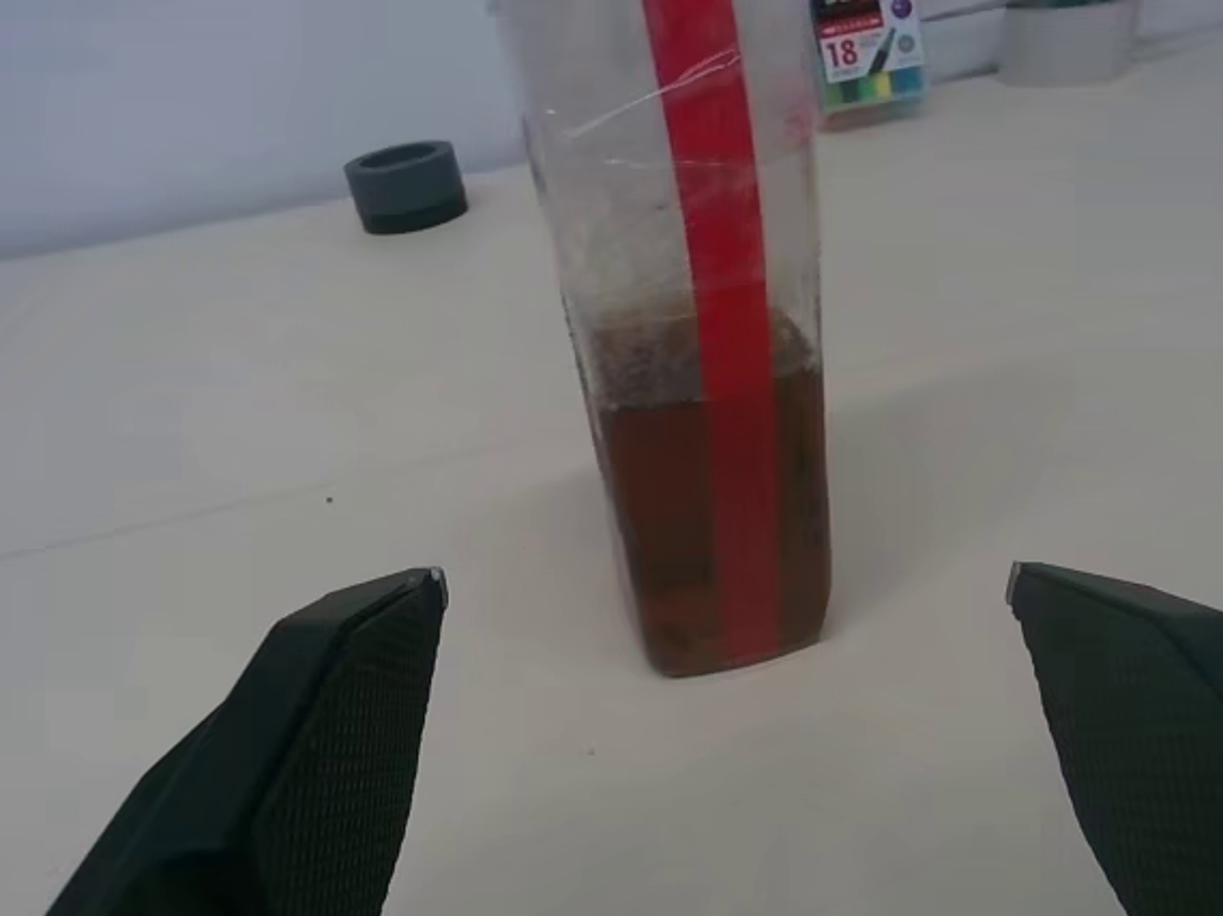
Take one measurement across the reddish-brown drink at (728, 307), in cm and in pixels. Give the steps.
Physical size ≈ 4.6 cm
Edges: (571, 344), (819, 287)
Size in pixels = √((819 − 571)² + (344 − 287)²) = 254 px
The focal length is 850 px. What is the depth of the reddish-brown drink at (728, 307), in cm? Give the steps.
Distance = focal length × physical size / size in pixels = 850 × 4.6 / 254 = 15.4 cm
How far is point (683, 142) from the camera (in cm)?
13.6
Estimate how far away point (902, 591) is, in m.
0.199
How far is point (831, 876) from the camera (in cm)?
14.1
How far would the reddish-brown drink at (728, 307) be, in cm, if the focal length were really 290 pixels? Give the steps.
Distance = focal length × physical size / size in pixels = 290 × 4.6 / 254 = 5.3 cm
